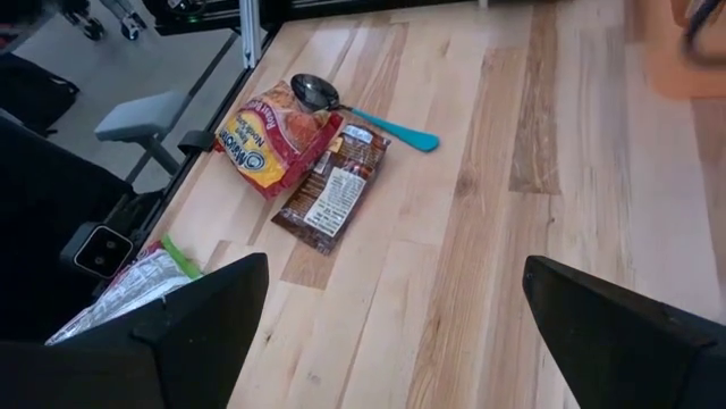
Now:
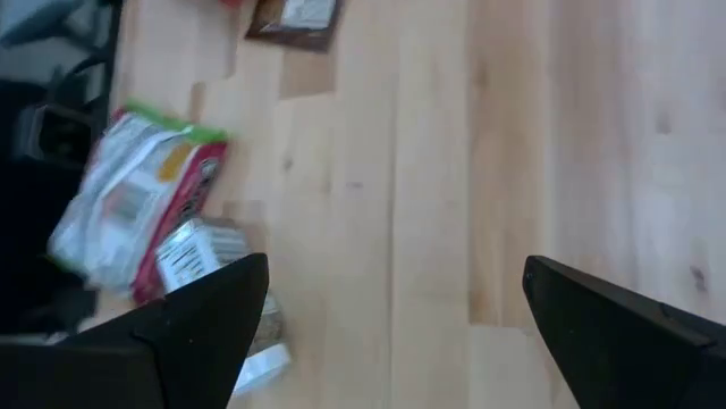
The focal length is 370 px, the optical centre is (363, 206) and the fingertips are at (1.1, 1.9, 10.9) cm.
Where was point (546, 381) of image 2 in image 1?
out of view
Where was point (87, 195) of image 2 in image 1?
[96, 313]
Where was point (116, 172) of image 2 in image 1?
[128, 302]
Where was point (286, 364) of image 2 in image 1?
out of view
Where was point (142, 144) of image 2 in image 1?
[160, 283]
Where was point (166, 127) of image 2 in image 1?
[183, 272]
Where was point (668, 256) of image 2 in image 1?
out of view
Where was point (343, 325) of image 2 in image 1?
out of view
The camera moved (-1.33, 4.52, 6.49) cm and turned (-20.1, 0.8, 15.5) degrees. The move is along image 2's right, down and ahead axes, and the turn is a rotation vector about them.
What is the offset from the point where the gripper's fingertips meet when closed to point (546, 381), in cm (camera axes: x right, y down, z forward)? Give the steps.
In image 1: out of view, so can't triangulate
Depth by eye ≈ 18.3 cm
Right of the camera = (x - centre x) · depth / focal length = (546 - 363) · 18.3 / 370 = 9.1 cm
Down from the camera = (y - centre y) · depth / focal length = (381 - 206) · 18.3 / 370 = 8.7 cm
Offset = (right, down, depth) - fingertips = (9.1, 8.7, 18.3) - (1.1, 1.9, 10.9) = (8.0, 6.8, 7.4) cm
Between the fingers? no
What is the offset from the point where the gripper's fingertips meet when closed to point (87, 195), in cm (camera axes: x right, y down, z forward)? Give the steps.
In image 1: (96, 313)
Lens distortion: small
Corrected for the turn = (96, 313) rotated by (20.1, -0.8, -15.5) degrees = (126, 246)
Parallax in y = 246 - 195 = 51 px
Pixels from centre = 246 - 206 = 40 px
Depth = (focal length · move down - pixels from centre · move ahead) / parallax = (370 · 4.52 - 40 · 6.49) / 51 = (1672.4 - 259.6) / 51 = 1412.8 / 51 = 27.7 cm
Right of the camera ≈ -20.9 cm
Down from the camera ≈ -0.8 cm
Offset = (right, down, depth) - fingertips = (-20.9, -0.8, 27.7) - (1.1, 1.9, 10.9) = (-22.0, -2.7, 16.8) cm
Between the fingers? no
